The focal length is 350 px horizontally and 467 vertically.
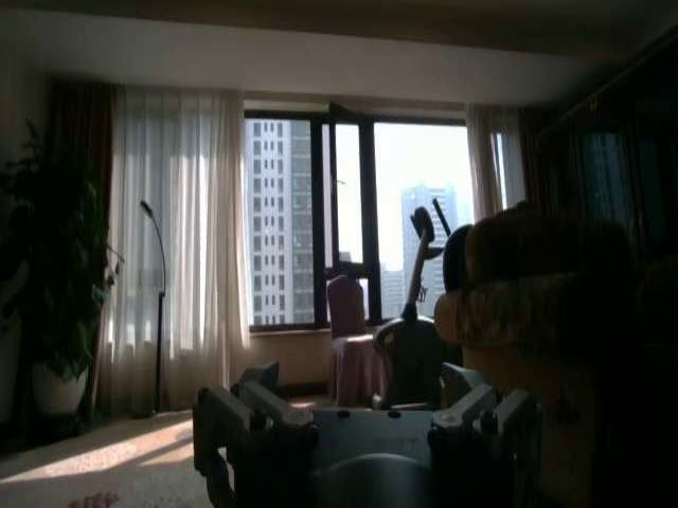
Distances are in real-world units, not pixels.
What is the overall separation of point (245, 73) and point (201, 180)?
90.2 centimetres

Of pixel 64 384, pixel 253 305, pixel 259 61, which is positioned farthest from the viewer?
pixel 253 305

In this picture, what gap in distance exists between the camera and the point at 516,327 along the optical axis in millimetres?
1246

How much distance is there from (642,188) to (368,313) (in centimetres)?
269.4

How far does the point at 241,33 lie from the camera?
2669 mm

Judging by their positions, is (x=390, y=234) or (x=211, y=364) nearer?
(x=211, y=364)

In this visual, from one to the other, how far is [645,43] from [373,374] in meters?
3.431

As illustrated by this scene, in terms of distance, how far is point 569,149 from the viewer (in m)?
3.810

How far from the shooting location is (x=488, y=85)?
11.655ft

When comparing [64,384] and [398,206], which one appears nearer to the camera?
[64,384]

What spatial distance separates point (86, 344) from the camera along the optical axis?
2.561 m

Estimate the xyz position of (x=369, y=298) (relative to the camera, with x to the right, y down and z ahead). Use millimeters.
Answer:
(284, 334, 3810)

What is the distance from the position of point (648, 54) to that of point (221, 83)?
3.790 m

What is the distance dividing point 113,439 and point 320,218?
2365 mm

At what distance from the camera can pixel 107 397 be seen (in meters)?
3.097

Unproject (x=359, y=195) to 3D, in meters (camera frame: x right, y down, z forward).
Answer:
(0.185, -0.538, 3.923)

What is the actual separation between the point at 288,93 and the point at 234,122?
0.610 metres

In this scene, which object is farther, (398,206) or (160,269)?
(398,206)

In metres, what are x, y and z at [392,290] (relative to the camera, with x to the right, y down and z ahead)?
(0.549, 0.268, 3.865)

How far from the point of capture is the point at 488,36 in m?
2.952

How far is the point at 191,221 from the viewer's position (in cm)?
339.7

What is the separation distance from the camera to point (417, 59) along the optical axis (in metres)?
3.095

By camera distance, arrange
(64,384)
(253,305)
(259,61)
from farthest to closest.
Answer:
(253,305), (259,61), (64,384)
